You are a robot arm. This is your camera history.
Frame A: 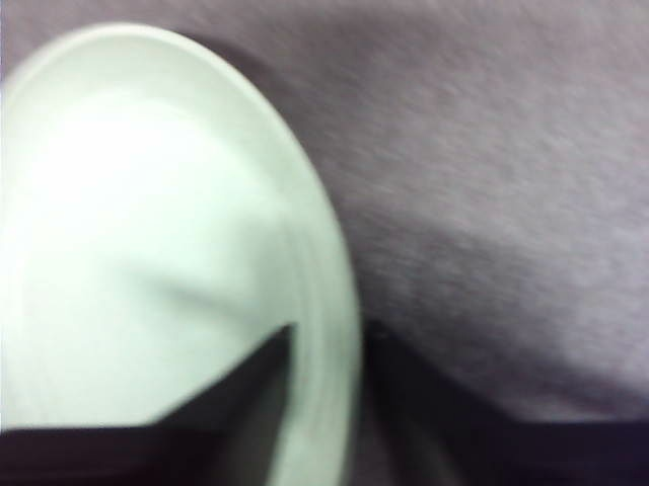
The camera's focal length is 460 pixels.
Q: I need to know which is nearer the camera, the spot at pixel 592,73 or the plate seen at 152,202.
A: the spot at pixel 592,73
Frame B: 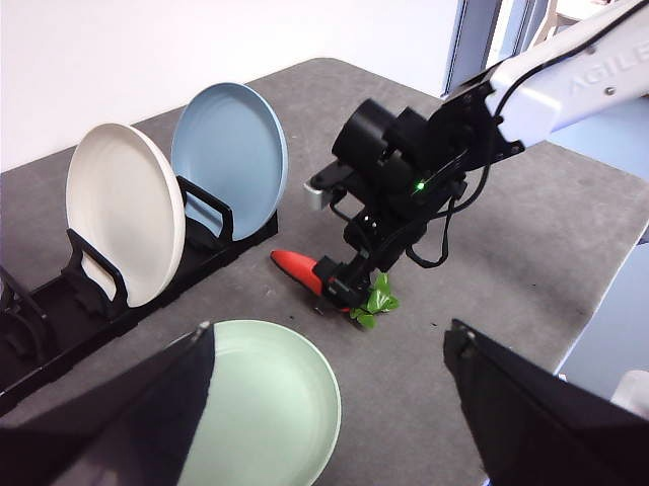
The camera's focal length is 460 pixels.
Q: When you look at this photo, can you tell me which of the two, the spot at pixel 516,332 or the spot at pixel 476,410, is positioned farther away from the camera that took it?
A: the spot at pixel 516,332
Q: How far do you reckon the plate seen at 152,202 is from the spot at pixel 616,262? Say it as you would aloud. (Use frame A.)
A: fourteen centimetres
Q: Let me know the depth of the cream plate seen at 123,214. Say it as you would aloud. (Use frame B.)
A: fifty-four centimetres
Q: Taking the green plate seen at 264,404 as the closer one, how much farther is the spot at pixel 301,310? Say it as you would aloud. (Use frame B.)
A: nine centimetres
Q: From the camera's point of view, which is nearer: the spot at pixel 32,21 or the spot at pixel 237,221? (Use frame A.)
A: the spot at pixel 237,221
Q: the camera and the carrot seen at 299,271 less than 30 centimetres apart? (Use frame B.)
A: no
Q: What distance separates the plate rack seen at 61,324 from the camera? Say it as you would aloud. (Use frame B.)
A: fifty-one centimetres
